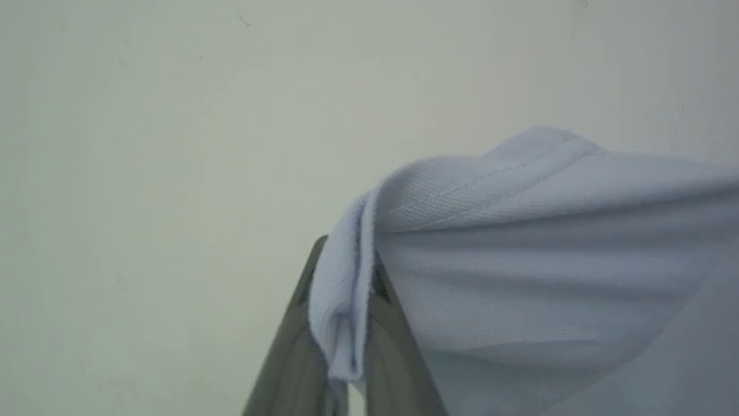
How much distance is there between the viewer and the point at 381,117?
0.29m

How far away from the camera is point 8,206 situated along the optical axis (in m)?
0.29

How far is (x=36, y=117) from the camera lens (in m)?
0.30

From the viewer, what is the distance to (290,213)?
30.7 cm

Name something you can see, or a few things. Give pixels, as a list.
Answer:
- shirt [556, 271]

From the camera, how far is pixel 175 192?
1.006 feet

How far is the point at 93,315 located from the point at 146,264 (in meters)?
0.06

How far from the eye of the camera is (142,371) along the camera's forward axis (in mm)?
290

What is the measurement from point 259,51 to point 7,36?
24.9 cm

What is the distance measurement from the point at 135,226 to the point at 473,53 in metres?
0.28

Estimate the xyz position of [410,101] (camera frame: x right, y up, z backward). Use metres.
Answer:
(0.031, 0.081, -0.282)

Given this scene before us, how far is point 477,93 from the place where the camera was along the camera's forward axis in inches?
10.61

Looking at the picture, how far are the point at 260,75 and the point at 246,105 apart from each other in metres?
0.03

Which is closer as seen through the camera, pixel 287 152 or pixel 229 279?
pixel 229 279

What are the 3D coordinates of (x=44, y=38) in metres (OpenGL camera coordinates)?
(-0.287, 0.150, -0.302)

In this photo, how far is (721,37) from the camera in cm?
31.4
